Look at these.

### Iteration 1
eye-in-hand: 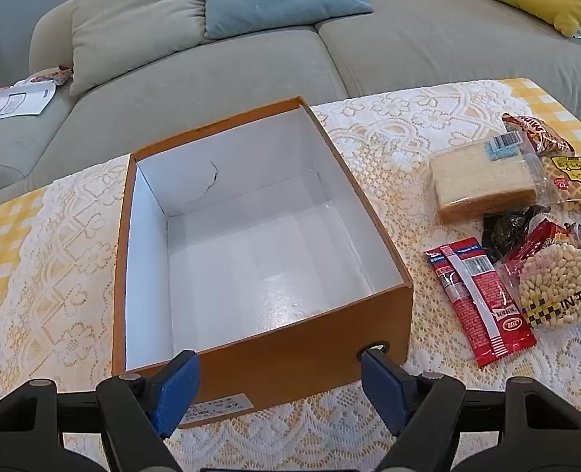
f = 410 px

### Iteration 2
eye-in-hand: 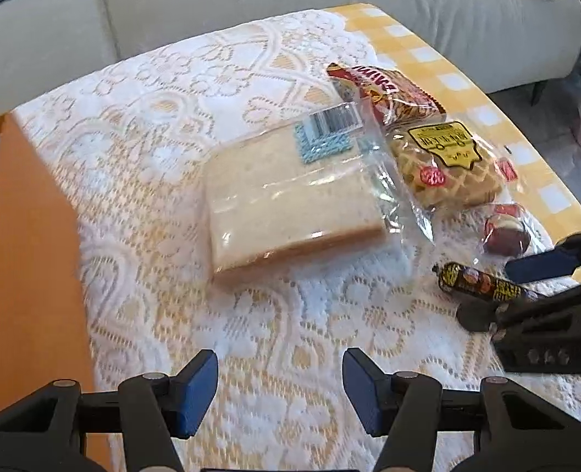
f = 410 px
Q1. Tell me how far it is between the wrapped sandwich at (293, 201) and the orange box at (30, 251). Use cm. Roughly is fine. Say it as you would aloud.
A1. Sixteen centimetres

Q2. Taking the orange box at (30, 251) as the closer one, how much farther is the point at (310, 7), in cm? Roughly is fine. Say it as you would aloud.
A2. Thirty-one centimetres

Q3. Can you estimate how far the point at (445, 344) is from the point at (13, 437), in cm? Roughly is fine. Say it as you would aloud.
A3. Twenty-five centimetres

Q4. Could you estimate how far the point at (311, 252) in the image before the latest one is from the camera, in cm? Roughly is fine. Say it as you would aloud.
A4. Forty-three centimetres

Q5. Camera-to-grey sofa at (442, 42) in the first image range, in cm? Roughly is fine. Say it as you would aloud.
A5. Seventy-six centimetres

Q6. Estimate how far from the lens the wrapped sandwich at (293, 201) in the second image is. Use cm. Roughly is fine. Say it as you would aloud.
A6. Twenty-five centimetres

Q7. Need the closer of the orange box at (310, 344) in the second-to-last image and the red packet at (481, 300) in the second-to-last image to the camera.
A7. The orange box

